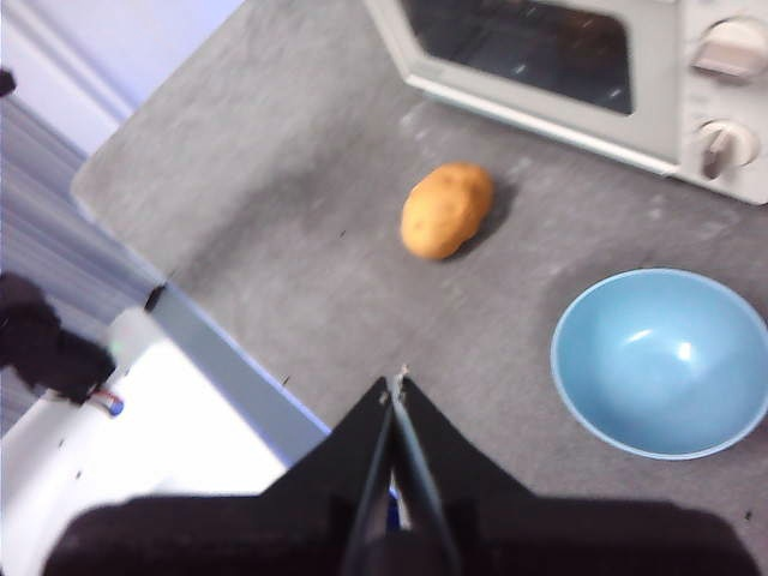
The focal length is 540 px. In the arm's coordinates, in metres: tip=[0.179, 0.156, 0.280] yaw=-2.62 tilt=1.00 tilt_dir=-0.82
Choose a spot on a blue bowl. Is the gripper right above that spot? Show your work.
Blue bowl: pixel (660, 351)
Spot straight below the gripper: (526, 554)
Gap right in the image ≈ 0.109 m
Gap up in the image ≈ 0.123 m
Image right, in the arm's axes = (cos(yaw), sin(yaw)) = (cos(-2.62), sin(-2.62)) = (-0.867, -0.498)
Image up, in the arm's axes = (-sin(yaw), cos(yaw)) = (0.498, -0.867)
Move = gap right × image right + gap up × image up = 0.109 × (-0.867, -0.498) + 0.123 × (0.498, -0.867) = (-0.033, -0.161) m
Goal = tip + move = (0.179, 0.156) + (-0.033, -0.161) = (0.146, -0.005) m
Distance to move = √((-0.033)² + (-0.161)²) = 0.164 m
Lined up (within 0.02 m)? 0.164 ≥ 0.02, so no
